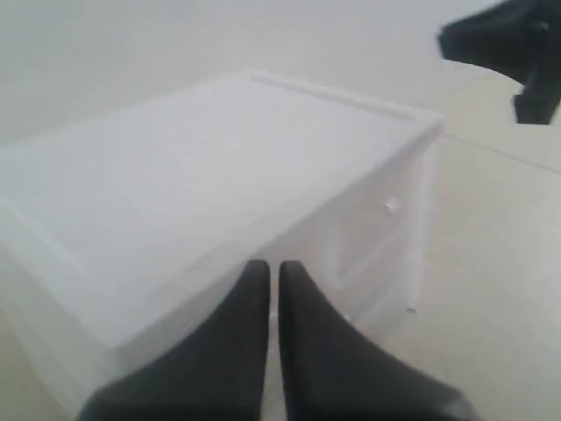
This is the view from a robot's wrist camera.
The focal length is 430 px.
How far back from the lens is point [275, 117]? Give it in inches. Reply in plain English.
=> Depth: 16.8 inches.
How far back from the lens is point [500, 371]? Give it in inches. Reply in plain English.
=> Depth: 17.4 inches.
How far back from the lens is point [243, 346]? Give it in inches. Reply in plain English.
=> Depth: 2.8 inches.
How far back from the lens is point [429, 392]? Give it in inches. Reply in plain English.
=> Depth: 2.3 inches.
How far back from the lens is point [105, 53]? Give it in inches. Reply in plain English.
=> Depth: 21.1 inches.
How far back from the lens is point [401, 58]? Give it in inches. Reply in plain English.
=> Depth: 34.4 inches.
